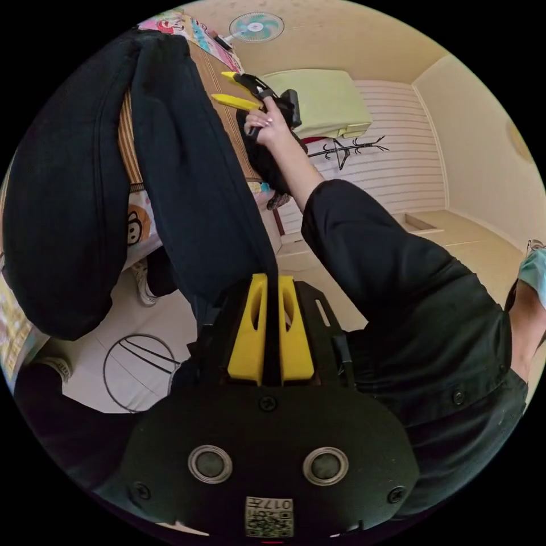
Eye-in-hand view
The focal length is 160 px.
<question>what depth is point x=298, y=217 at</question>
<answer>234.1cm or so.</answer>
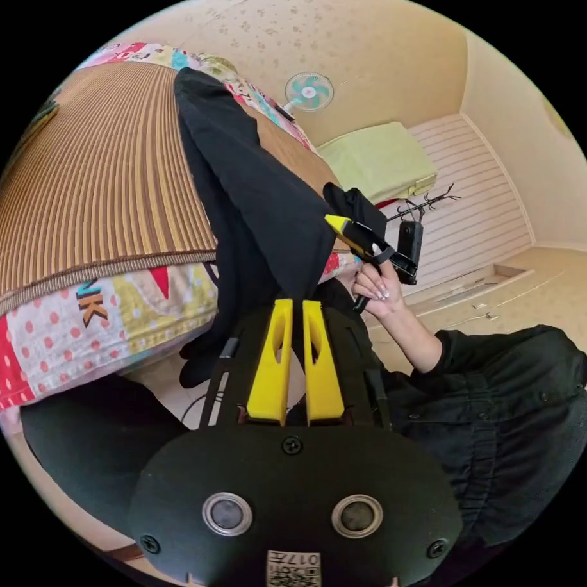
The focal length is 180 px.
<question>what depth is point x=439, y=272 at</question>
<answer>196.0cm or so.</answer>
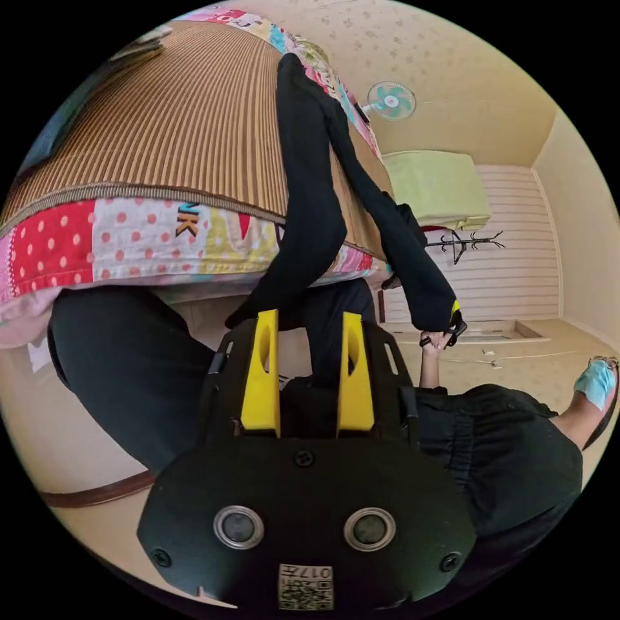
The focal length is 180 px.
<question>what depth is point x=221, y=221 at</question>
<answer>17.4cm or so.</answer>
